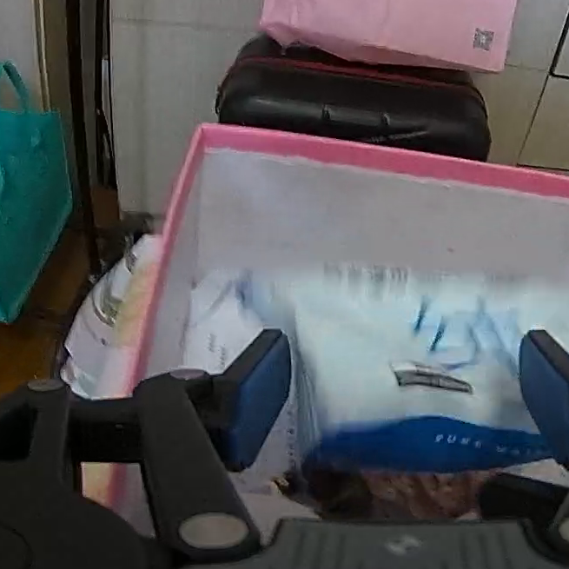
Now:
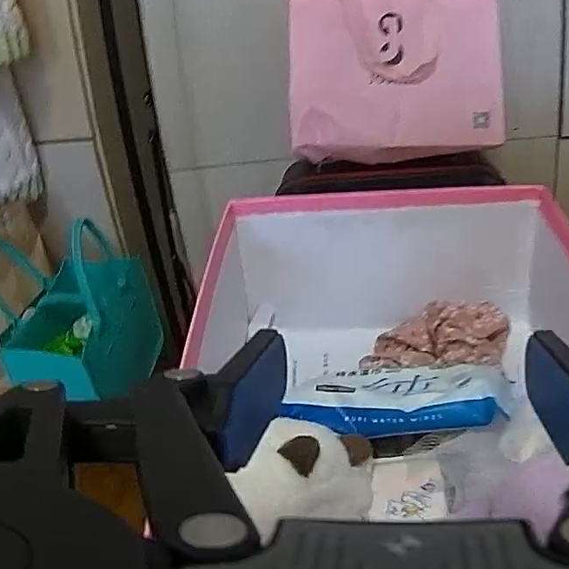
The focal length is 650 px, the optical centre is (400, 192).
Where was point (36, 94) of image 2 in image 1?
out of view
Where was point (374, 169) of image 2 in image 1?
[349, 66]
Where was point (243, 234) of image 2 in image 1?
[213, 170]
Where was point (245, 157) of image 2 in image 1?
[200, 19]
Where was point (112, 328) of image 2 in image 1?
[16, 193]
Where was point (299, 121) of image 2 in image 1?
out of view
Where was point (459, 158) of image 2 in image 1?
[446, 74]
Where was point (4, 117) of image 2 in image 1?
out of view
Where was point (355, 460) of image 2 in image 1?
out of view
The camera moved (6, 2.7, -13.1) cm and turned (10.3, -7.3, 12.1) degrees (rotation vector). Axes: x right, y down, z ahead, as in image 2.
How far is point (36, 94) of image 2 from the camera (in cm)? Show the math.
Match in image 1: out of view, so can't triangulate
Estimated depth ≈ 110.1 cm
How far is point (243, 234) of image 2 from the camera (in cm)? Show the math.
Match in image 1: (213, 170)
Lens distortion: small
Without the rotation = (213, 170) rotated by (-10.3, 7.3, -12.1) degrees = (309, 317)
Parallax in y = 317 − 234 = 83 px
Pixels from centre = 317 − 192 = 125 px
Depth = (focal length × move down − pixels from centre × move ahead) / parallax = (650 × 2.7 − 125 × (-13.1)) / 83 = (1755 − (-1637.5)) / 83 = 3392.5 / 83 = 40.9 cm
